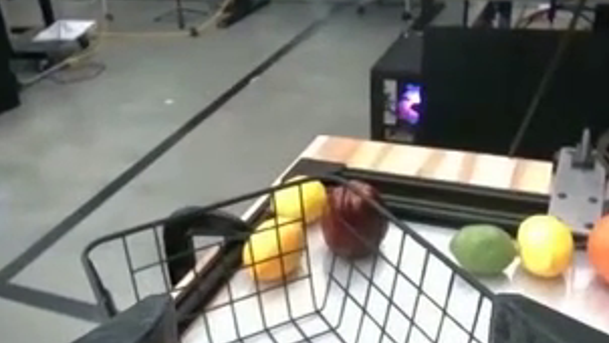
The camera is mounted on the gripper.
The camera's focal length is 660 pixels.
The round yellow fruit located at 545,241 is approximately 1.9 inches in width.
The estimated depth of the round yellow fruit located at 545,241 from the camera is 23.5 inches.
